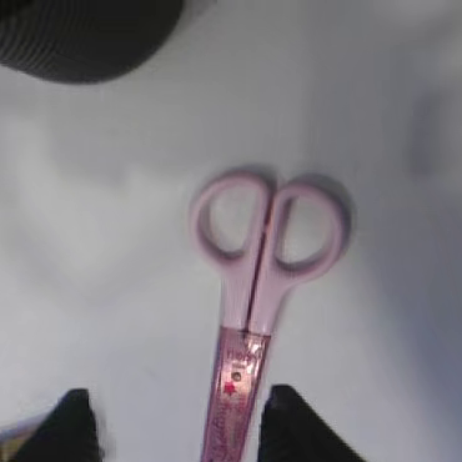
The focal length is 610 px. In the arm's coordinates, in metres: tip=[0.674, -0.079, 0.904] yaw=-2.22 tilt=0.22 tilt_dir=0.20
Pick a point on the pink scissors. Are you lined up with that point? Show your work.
Pink scissors: at (251, 339)
Spot straight below the gripper: (215, 268)
Offset right in the picture: about 0.013 m
Offset up in the picture: about -0.025 m
Picture right, in the arm's axes = (cos(yaw), sin(yaw)) = (cos(-2.22), sin(-2.22)) = (-0.605, -0.797)
Picture up, in the arm's axes = (-sin(yaw), cos(yaw)) = (0.797, -0.605)
Move = offset right * picture right + offset up * picture up = 0.013 * (-0.605, -0.797) + (-0.025) * (0.797, -0.605) = (-0.028, 0.005) m
Target = tip + move = (0.674, -0.079) + (-0.028, 0.005) = (0.646, -0.074) m
Length of the move = sqrt((-0.028)^2 + 0.005^2) = 0.028 m
Lined up (within 0.02 m)? 0.028 >= 0.02, so no
